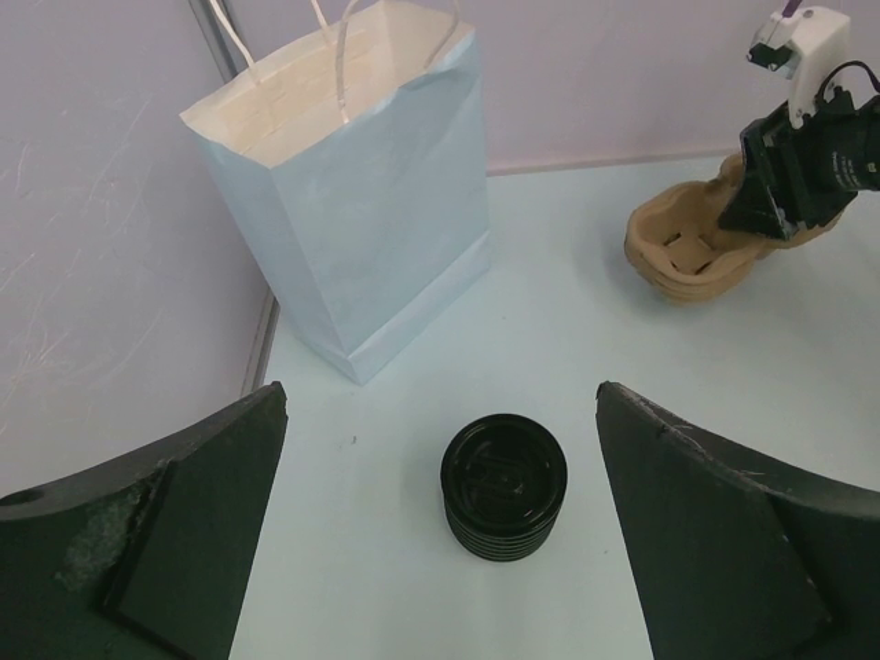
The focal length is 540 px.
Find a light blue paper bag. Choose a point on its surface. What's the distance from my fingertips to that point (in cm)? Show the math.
Where the fingertips would meet: pixel (438, 398), depth ~ 14.9 cm
Light blue paper bag: pixel (344, 145), depth ~ 35.6 cm
Ahead = object depth - fingertip depth = 35.6 - 14.9 = 20.7 cm
Right of the fingertips ~ -6.5 cm
Down from the fingertips ~ -14.3 cm
Total distance = sqrt(ahead**2 + right**2 + down**2) = sqrt(20.7**2 + (-6.5)**2 + (-14.3)**2) = 26.0 cm
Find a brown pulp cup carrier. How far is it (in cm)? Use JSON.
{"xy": [677, 246], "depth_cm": 53.5}
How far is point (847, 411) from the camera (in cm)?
47.0
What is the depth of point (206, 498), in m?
0.101
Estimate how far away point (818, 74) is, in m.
0.379
